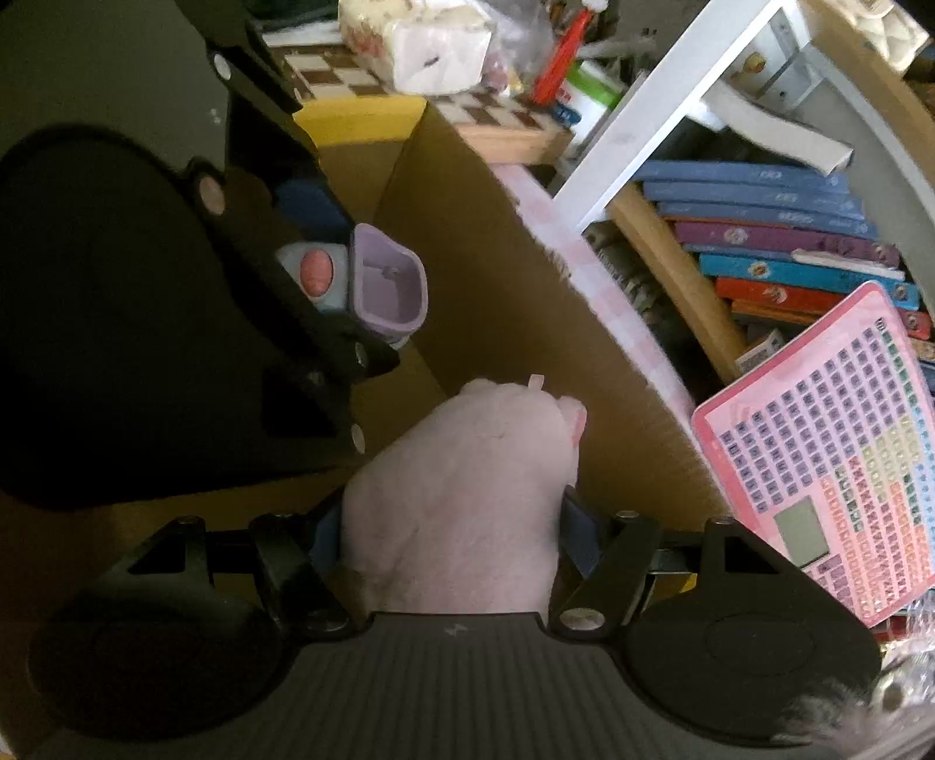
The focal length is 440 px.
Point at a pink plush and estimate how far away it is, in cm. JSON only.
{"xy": [449, 521], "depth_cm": 10.5}
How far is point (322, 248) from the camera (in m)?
0.13
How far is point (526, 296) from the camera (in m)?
0.17
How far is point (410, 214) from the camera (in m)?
0.20
